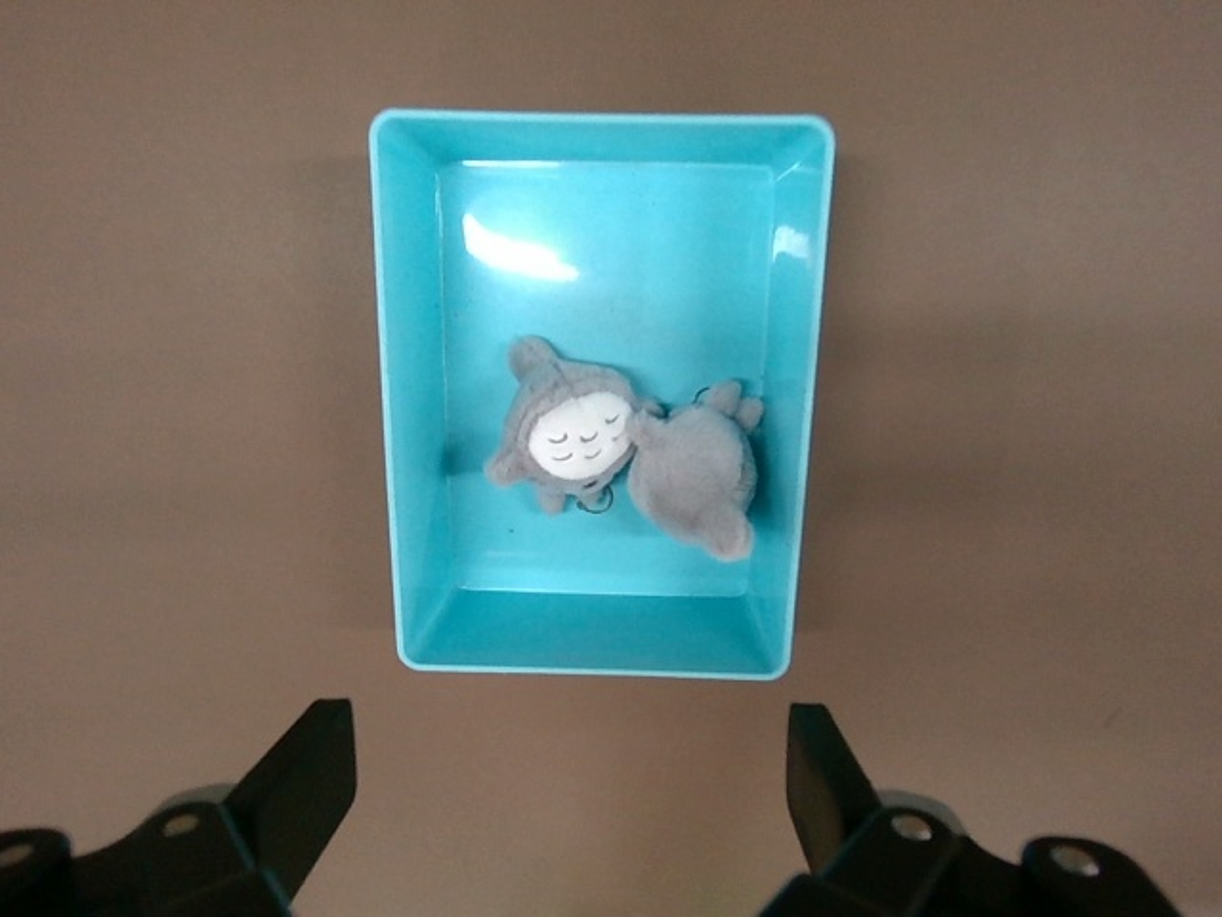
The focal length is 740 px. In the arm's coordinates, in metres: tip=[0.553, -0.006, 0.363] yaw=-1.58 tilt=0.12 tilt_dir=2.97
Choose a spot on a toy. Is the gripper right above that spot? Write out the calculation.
Toy: pixel (619, 459)
Going straight down, the gripper lands at: (610, 464)
Error right in the image ~ 0.006 m
Error up in the image ~ 0.001 m
Image right, in the arm's axes = (cos(yaw), sin(yaw)) = (cos(-1.58), sin(-1.58)) = (-0.009, -1.000)
Image up, in the arm's axes = (-sin(yaw), cos(yaw)) = (1.000, -0.009)
Move = error right * image right + error up * image up = 0.006 * (-0.009, -1.000) + 0.001 * (1.000, -0.009) = (0.001, -0.006) m
New position = tip + move = (0.553, -0.006) + (0.001, -0.006) = (0.554, -0.012) m
Distance to move = sqrt(0.001**2 + (-0.006)**2) = 0.006 m
Lined up (within 0.02 m)? 0.006 < 0.02, so yes
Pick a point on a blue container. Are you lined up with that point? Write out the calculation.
Blue container: pixel (394, 384)
Going straight down, the gripper lands at: (610, 464)
Error right in the image ~ -0.122 m
Error up in the image ~ 0.056 m
Image right, in the arm's axes = (cos(yaw), sin(yaw)) = (cos(-1.58), sin(-1.58)) = (-0.009, -1.000)
Image up, in the arm's axes = (-sin(yaw), cos(yaw)) = (1.000, -0.009)
Move = error right * image right + error up * image up = -0.122 * (-0.009, -1.000) + 0.056 * (1.000, -0.009) = (0.057, 0.121) m
New position = tip + move = (0.553, -0.006) + (0.057, 0.121) = (0.610, 0.115) m
Distance to move = sqrt(0.057**2 + 0.121**2) = 0.134 m
Lined up (within 0.02 m)? 0.134 >= 0.02, so no
